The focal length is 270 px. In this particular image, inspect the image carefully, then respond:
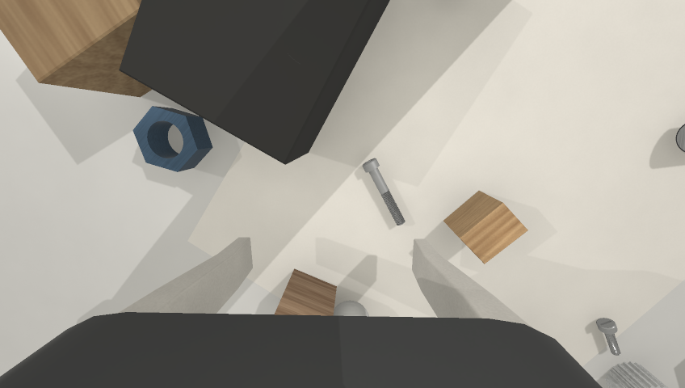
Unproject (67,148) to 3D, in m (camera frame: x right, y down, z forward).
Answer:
(-0.175, -0.029, 0.172)

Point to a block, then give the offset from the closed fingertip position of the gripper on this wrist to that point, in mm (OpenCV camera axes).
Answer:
[485, 225], offset (80, -16, -4)

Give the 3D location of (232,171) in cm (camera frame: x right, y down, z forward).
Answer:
(-6.9, -1.4, 17.0)

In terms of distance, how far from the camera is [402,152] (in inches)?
6.38

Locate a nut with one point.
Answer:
(160, 145)

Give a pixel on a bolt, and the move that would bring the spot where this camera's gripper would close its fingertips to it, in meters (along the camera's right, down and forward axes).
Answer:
(384,190), offset (0.031, -0.034, 0.015)

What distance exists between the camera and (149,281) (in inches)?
7.56

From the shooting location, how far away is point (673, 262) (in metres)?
0.17

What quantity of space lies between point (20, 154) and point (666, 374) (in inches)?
18.13

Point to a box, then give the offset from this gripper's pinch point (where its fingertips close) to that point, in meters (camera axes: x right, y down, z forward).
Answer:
[253,62], offset (-0.027, -0.081, -0.044)

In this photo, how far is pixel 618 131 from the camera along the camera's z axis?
0.503 feet

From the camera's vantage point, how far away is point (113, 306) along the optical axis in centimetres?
19.9

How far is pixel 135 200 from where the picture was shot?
178mm

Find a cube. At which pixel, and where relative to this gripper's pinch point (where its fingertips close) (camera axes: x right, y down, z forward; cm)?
(307, 296), offset (-1.5, 2.9, 1.8)

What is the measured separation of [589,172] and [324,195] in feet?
0.52

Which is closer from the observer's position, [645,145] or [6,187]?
[645,145]

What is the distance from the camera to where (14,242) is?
19.0 centimetres

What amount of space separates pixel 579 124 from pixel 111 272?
31.5cm

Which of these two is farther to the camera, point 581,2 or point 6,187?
point 6,187

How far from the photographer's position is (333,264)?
0.18 m

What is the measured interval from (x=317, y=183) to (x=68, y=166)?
162 millimetres

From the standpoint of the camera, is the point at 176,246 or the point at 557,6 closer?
the point at 557,6
